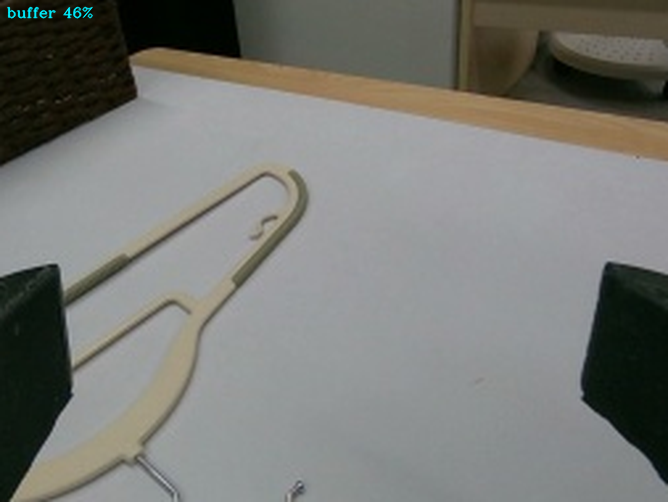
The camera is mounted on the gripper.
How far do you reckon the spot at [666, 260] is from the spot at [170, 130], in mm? approx. 373 mm
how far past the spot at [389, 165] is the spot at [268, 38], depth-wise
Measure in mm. approx. 1390 mm
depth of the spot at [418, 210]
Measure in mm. approx. 362 mm
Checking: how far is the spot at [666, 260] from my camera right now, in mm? approx. 309 mm
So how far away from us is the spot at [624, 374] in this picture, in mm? approx. 90 mm
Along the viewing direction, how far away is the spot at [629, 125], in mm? approx. 460 mm
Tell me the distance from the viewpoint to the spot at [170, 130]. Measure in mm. approx. 486 mm
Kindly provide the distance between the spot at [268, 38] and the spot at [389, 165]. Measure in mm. approx. 1539 mm
